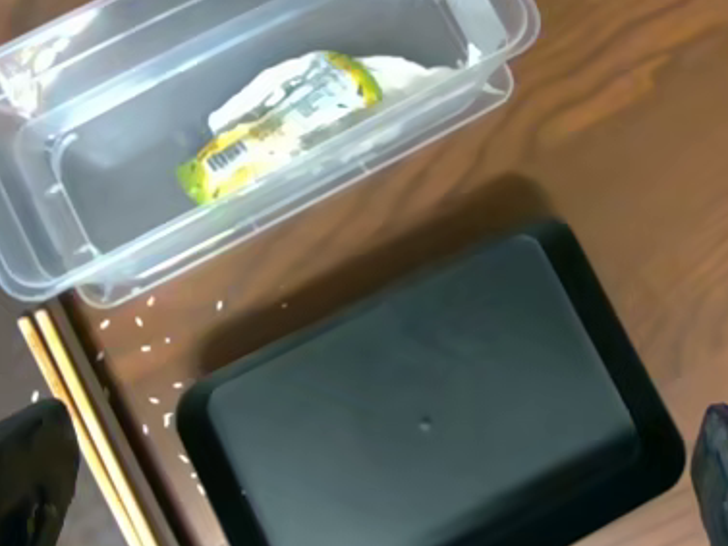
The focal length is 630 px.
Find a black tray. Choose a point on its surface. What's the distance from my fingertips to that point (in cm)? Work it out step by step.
Where the fingertips would meet: at (375, 458), depth ≈ 9.5 cm
Black tray: at (441, 433), depth ≈ 40.7 cm
Forward = object depth − fingertip depth = 40.7 − 9.5 = 31.2 cm
Right of the fingertips ≈ 4.2 cm
Down from the fingertips ≈ 9.9 cm
Straight-line distance = √(forward² + right² + down²) = √(31.2² + 4.2² + 9.9²) = 33.0 cm
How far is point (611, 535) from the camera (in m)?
0.405
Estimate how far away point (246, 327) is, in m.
0.414
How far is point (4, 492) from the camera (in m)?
0.079
